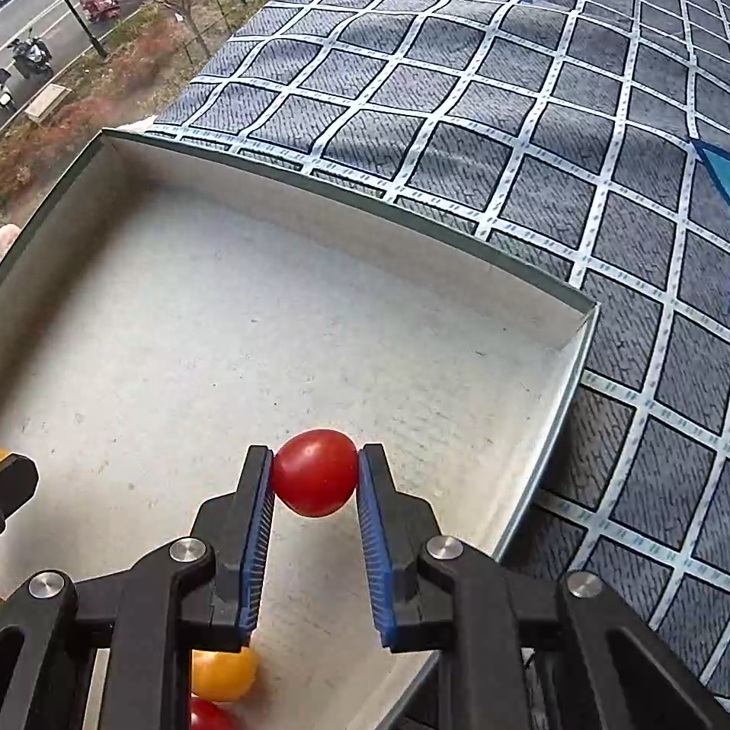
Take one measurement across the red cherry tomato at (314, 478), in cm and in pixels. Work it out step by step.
True size ~ 2.3 cm
Opposite edges: (314, 429), (314, 518)
Apparent size = 518 - 429 = 89 px
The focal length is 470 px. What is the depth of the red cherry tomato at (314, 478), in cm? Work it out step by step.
Distance = focal length * true size / apparent size = 470 * 2.3 / 89 = 12.1 cm
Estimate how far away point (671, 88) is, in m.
0.168
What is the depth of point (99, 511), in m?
0.151
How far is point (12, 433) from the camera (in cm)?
17.3
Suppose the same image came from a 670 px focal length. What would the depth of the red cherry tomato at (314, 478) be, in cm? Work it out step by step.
Distance = focal length * true size / apparent size = 670 * 2.3 / 89 = 17.3 cm
